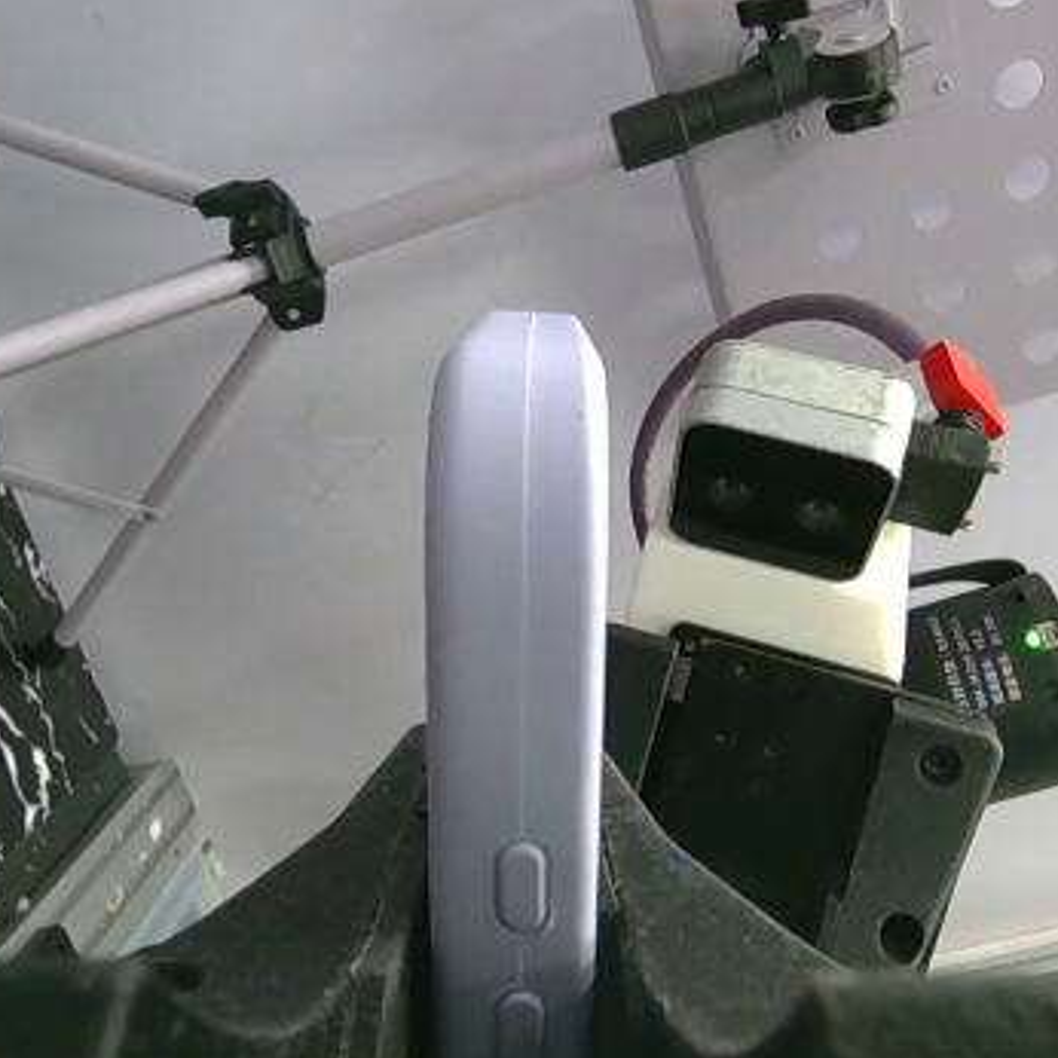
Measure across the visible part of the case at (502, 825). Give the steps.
Actual span ~ 1.1 cm
Endpoints: (429, 825), (597, 825)
Span in the image = 597 - 429 = 168 px
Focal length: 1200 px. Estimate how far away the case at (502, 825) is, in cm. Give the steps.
Distance = focal length * actual span / span in the image = 1200 * 1.1 / 168 = 7.9 cm
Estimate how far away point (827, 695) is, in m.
0.24
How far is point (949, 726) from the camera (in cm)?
22.4
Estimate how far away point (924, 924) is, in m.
0.22
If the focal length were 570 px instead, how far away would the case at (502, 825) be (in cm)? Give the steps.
Distance = focal length * actual span / span in the image = 570 * 1.1 / 168 = 3.7 cm
